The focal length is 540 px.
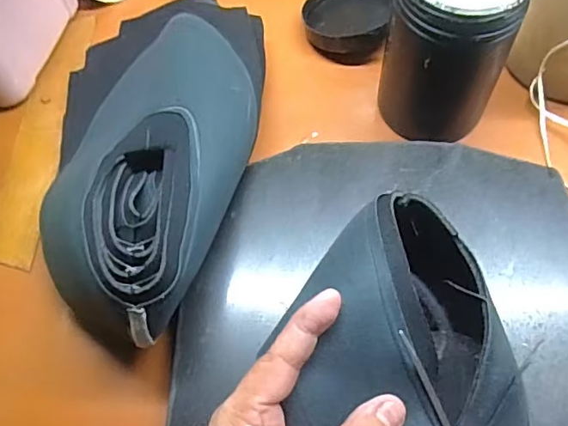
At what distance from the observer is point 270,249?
401 mm

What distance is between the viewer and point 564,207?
40.3cm

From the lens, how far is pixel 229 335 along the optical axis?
376mm

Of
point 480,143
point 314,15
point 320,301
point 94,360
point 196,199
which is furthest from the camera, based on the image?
point 314,15

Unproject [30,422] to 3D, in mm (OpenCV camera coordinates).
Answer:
(-178, 148, 385)

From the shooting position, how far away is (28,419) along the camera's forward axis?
38.5 centimetres

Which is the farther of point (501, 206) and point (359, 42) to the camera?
point (359, 42)

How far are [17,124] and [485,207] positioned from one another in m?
0.41

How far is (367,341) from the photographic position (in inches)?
10.29

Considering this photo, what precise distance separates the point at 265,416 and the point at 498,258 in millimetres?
229

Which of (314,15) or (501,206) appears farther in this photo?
(314,15)

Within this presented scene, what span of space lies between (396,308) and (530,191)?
215 millimetres

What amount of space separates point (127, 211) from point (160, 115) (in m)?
0.09

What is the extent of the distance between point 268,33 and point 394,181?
20.6 cm

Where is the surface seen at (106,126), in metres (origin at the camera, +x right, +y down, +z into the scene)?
(-0.136, -0.066, 0.423)

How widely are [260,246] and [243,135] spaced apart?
0.09 meters

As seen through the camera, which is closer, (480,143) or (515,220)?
(515,220)

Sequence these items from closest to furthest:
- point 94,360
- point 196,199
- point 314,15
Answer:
point 196,199, point 94,360, point 314,15

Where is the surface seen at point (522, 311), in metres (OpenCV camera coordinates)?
(0.169, 0.070, 0.369)

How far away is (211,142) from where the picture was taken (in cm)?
37.4

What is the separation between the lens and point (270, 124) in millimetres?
479

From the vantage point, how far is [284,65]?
50.9 centimetres

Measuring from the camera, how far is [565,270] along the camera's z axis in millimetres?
379
